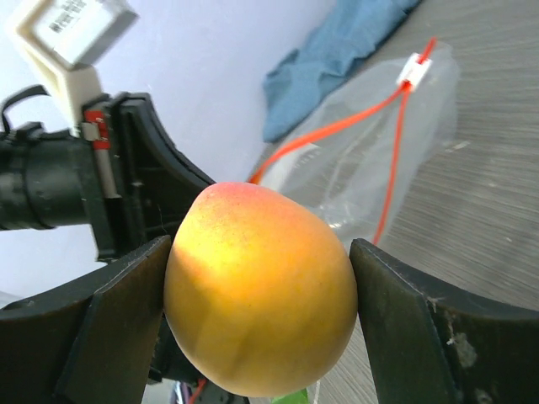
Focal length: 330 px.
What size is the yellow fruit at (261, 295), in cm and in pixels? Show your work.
True span ≈ 7.2 cm
Opposite edges: (172, 248), (347, 342)
Apparent span = sqrt((347 - 172)^2 + (342 - 248)^2) = 199 px
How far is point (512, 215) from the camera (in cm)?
26.2
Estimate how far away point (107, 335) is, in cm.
8.9
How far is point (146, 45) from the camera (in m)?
0.626
